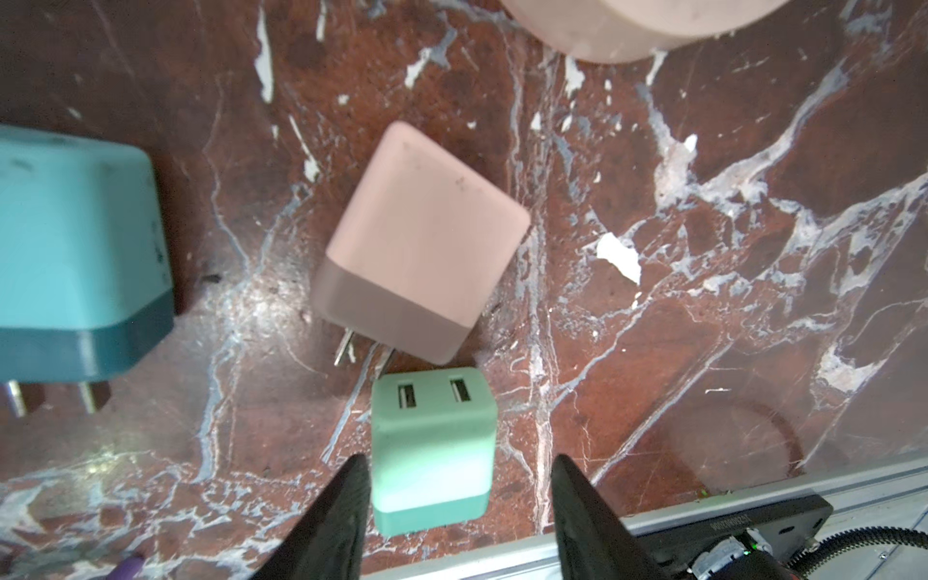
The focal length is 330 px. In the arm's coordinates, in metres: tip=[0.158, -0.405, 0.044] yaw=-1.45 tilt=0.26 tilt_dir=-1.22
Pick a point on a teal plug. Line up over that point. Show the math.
Teal plug: pixel (433, 409)
Going straight down, the gripper lands at: (454, 460)
Error right in the image ≈ -0.005 m
Error up in the image ≈ 0.012 m
Image right, in the arm's axes = (cos(yaw), sin(yaw)) = (cos(-1.45), sin(-1.45)) = (0.121, -0.993)
Image up, in the arm's axes = (-sin(yaw), cos(yaw)) = (0.993, 0.121)
Move = error right × image right + error up × image up = -0.005 × (0.121, -0.993) + 0.012 × (0.993, 0.121) = (0.011, 0.006) m
Goal = tip + move = (0.158, -0.405) + (0.011, 0.006) = (0.169, -0.399) m
Length of the move = √(0.011² + 0.006²) = 0.013 m
Lined up already (within 0.02 m)? 0.013 < 0.02, so yes
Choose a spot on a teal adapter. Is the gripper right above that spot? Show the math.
Teal adapter: pixel (85, 288)
Going straight down, the gripper lands at: (454, 460)
Error right in the image ≈ -0.071 m
Error up in the image ≈ 0.059 m
Image right, in the arm's axes = (cos(yaw), sin(yaw)) = (cos(-1.45), sin(-1.45)) = (0.121, -0.993)
Image up, in the arm's axes = (-sin(yaw), cos(yaw)) = (0.993, 0.121)
Move = error right × image right + error up × image up = -0.071 × (0.121, -0.993) + 0.059 × (0.993, 0.121) = (0.050, 0.078) m
Goal = tip + move = (0.158, -0.405) + (0.050, 0.078) = (0.208, -0.327) m
Length of the move = √(0.050² + 0.078²) = 0.093 m
Lined up (within 0.02 m)? 0.093 ≥ 0.02, so no
